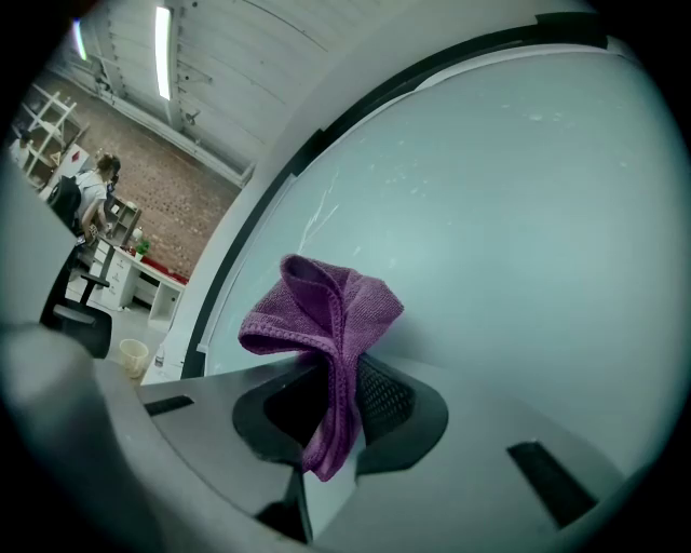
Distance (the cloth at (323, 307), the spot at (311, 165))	94.3 centimetres.
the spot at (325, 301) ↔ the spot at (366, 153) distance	33.2 centimetres.
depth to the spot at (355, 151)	35.2 centimetres.
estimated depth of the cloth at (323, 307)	9.8 centimetres.
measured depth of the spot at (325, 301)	9.8 centimetres.
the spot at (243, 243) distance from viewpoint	86.8 centimetres.
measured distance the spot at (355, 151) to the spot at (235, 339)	55.0 centimetres.
